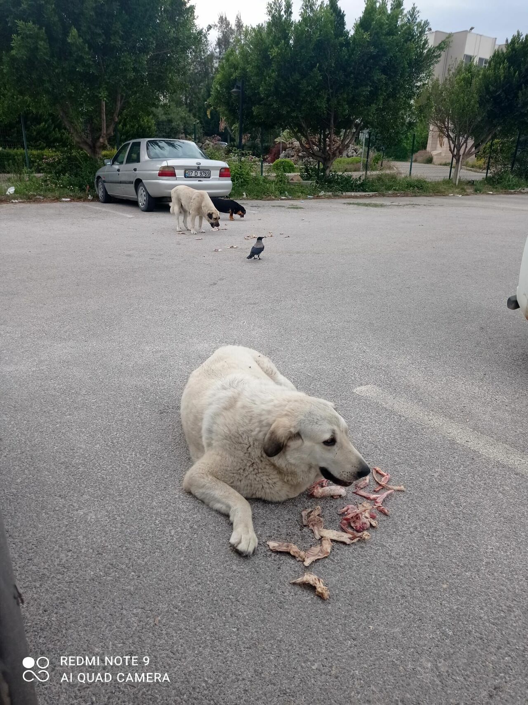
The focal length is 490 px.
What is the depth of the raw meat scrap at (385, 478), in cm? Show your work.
Edge pixels: (374, 488), (405, 488)
Physical span ≈ 17.6 cm
Span in pixels = 405 − 374 = 31 px
Distance from the camera = focal length × physical span / span in pixels = 490 × 17.6 / 31 = 278.2 cm
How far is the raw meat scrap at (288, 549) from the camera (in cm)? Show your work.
Edge pixels: (266, 542), (305, 555)
Physical span ≈ 19.0 cm
Span in pixels = √((305 − 266)² + (555 − 542)²) = 41 px
Distance from the camera = focal length × physical span / span in pixels = 490 × 19.0 / 41 = 227.1 cm
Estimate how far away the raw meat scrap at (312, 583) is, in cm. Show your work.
Edge pixels: (292, 580), (328, 598)
Physical span ≈ 17.2 cm
Span in pixels = √((328 − 292)² + (598 − 580)²) = 40 px
Distance from the camera = focal length × physical span / span in pixels = 490 × 17.2 / 40 = 210.7 cm
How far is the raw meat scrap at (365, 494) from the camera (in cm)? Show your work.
Edge pixels: (353, 491), (377, 498)
Physical span ≈ 14.1 cm
Span in pixels = √((377 − 353)² + (498 − 491)²) = 25 px
Distance from the camera = focal length × physical span / span in pixels = 490 × 14.1 / 25 = 276.4 cm
